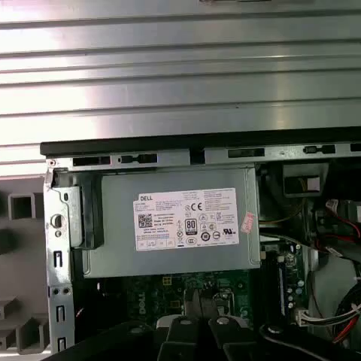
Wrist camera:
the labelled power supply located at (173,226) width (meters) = 0.075
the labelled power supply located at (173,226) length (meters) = 0.106
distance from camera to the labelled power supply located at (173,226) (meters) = 0.223
